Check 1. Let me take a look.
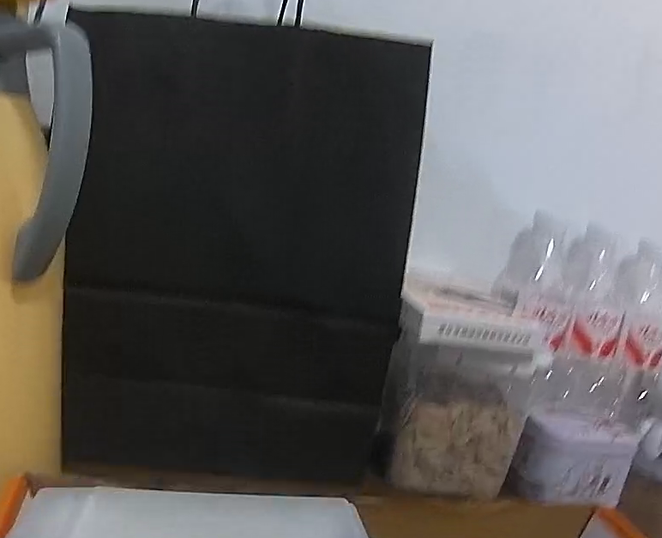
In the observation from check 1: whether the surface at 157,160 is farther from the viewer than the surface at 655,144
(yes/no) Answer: no
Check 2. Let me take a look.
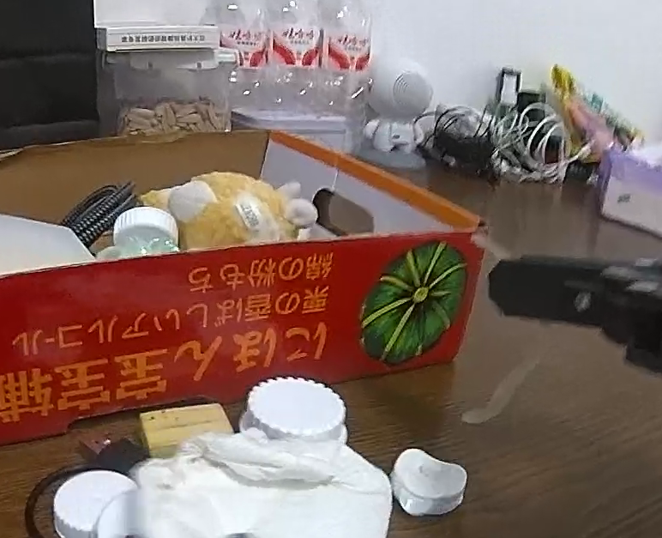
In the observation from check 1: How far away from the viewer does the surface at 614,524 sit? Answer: Around 0.324 meters.
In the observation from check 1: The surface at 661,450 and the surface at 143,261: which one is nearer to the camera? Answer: The surface at 143,261 is nearer.
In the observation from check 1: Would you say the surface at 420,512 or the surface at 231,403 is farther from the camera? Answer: I think the surface at 231,403.
